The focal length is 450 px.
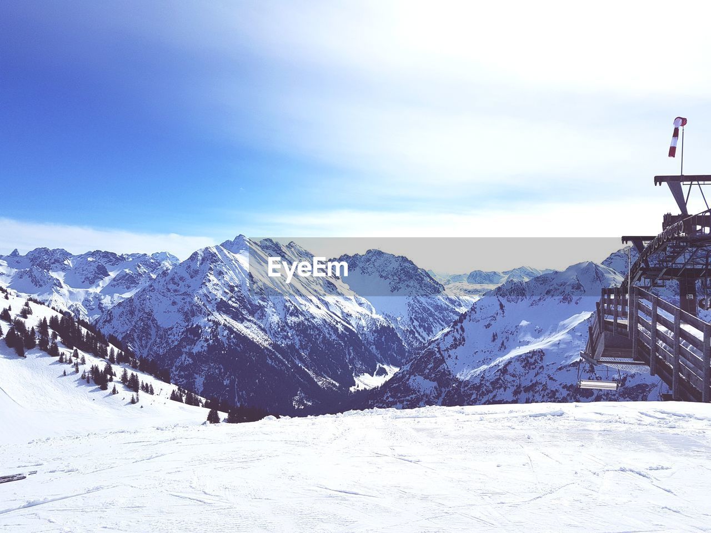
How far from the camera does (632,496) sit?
585 centimetres

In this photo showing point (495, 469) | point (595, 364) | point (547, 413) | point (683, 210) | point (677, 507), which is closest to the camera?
point (677, 507)

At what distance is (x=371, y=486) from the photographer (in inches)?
266

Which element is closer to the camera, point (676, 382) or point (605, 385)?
point (676, 382)

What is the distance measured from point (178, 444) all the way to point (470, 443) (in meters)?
7.22

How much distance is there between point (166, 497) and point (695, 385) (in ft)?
42.9

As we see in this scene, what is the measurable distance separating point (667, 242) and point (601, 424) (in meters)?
10.2

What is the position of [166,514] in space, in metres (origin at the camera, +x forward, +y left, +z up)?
(6.05, 2.53, -3.32)

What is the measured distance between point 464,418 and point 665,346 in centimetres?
708

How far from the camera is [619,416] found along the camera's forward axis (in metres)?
10.2

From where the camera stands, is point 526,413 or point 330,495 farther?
point 526,413

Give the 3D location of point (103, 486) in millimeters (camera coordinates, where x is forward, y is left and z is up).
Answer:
(7801, 4357, -3799)

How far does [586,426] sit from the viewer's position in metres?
9.62

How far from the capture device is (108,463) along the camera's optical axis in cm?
1000

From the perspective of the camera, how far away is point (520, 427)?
394 inches

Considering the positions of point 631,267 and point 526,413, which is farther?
point 631,267

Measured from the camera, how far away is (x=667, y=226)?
58.9 feet

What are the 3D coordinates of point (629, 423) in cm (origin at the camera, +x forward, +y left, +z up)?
(952, -577, -332)

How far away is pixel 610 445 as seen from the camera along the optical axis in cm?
818

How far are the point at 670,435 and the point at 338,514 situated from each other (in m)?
6.55

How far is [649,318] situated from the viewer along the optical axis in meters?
17.6

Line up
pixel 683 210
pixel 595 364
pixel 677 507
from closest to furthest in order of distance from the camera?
1. pixel 677 507
2. pixel 683 210
3. pixel 595 364

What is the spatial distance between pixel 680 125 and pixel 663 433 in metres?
14.4
